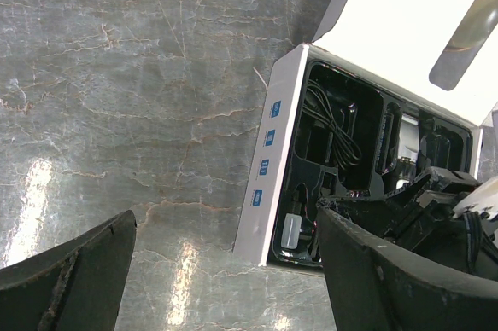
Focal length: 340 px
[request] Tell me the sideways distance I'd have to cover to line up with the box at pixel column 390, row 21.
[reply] Approximately 15 cm to the right.
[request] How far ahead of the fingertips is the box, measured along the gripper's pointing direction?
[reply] 22 cm ahead.
